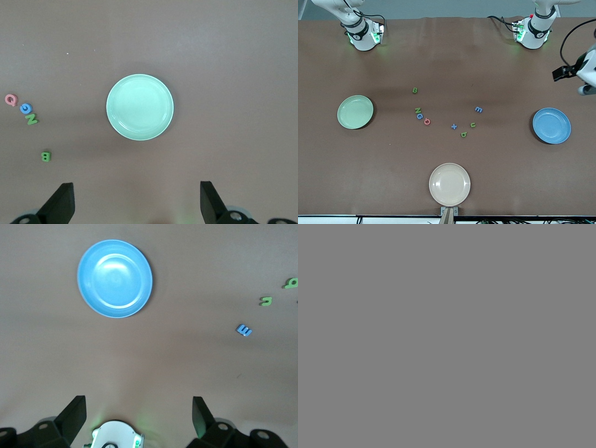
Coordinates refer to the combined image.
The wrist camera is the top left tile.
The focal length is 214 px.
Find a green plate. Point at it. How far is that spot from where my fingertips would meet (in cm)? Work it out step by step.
Where the fingertips would meet: at (137, 185), depth ≈ 16.4 cm
Green plate: at (139, 107), depth ≈ 65.1 cm
Ahead = object depth - fingertip depth = 65.1 - 16.4 = 48.7 cm
Right of the fingertips ≈ -2.4 cm
Down from the fingertips ≈ -6.0 cm
Total distance = √(ahead² + right² + down²) = √(48.7² + (-2.4)² + (-6.0)²) = 49.1 cm
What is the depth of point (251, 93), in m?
0.64
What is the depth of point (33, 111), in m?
0.66
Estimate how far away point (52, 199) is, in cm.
12.4
